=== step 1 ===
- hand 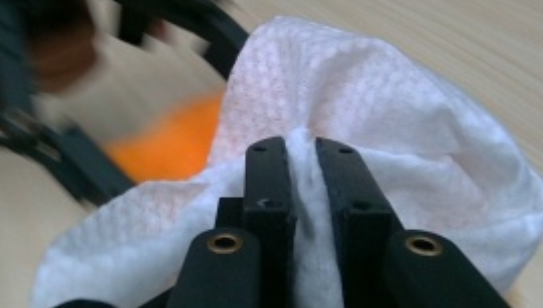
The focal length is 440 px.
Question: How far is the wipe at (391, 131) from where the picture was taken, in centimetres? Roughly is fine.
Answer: Roughly 12 cm

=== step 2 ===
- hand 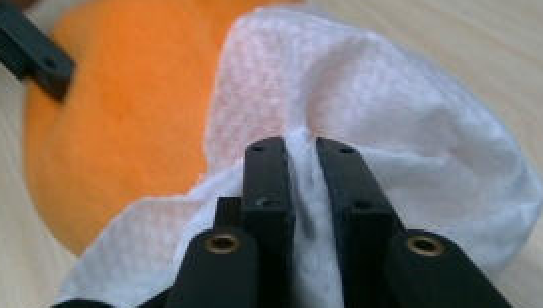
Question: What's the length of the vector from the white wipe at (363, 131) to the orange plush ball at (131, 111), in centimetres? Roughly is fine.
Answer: Roughly 7 cm

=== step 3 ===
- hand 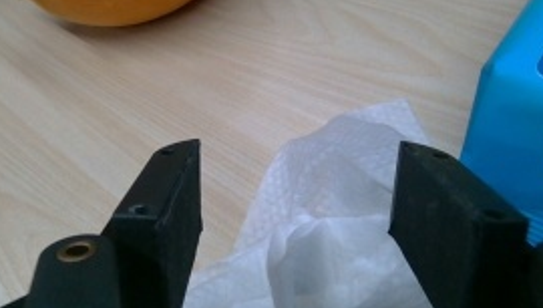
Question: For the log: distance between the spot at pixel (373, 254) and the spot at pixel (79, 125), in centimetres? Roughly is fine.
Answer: Roughly 17 cm

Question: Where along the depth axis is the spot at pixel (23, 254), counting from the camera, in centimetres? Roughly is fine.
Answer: Roughly 18 cm

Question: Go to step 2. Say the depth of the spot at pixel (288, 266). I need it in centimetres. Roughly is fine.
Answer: Roughly 8 cm

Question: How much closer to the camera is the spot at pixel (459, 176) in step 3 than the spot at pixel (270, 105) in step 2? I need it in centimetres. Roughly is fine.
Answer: 3 cm

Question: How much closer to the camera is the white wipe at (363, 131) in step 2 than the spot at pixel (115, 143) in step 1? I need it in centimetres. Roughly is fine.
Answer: 16 cm

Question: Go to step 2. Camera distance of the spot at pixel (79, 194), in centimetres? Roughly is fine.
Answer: Roughly 13 cm

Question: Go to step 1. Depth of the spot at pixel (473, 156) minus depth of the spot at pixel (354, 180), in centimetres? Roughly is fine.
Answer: Roughly 3 cm

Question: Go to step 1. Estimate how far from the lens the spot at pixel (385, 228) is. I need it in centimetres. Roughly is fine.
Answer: Roughly 7 cm

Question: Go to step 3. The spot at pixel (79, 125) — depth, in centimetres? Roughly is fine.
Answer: Roughly 22 cm

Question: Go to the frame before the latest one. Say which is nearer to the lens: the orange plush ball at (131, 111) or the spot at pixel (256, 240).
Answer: The spot at pixel (256, 240)

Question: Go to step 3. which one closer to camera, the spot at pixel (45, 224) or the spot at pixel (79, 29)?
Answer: The spot at pixel (45, 224)

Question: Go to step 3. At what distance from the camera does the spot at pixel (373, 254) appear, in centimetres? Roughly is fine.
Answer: Roughly 12 cm

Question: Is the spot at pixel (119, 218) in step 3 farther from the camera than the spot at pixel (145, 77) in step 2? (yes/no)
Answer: No

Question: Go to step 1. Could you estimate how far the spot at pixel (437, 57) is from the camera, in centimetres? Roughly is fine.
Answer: Roughly 32 cm

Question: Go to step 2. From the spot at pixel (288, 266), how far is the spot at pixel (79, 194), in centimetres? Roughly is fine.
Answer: Roughly 8 cm

